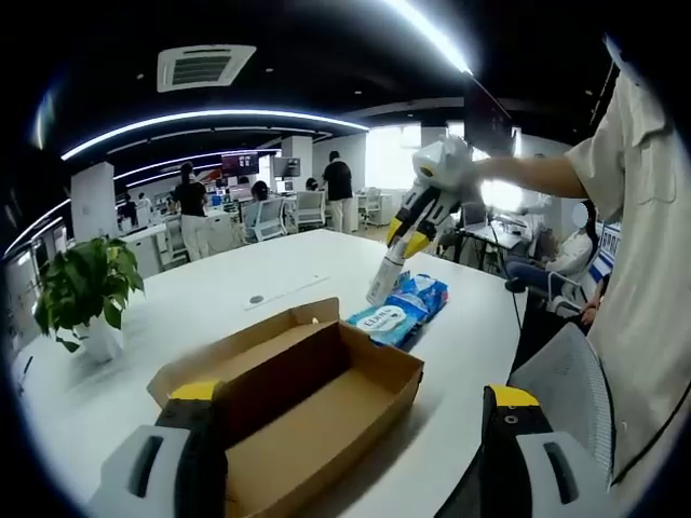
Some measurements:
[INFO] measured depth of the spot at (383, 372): 0.319 m.
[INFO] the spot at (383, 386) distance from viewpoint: 0.328 m.
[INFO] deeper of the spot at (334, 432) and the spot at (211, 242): The spot at (211, 242).
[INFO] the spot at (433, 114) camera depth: 3.627 m.
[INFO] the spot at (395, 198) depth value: 4.808 m.
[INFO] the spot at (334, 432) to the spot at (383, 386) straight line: 0.108 m.
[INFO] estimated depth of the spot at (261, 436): 0.239 m.
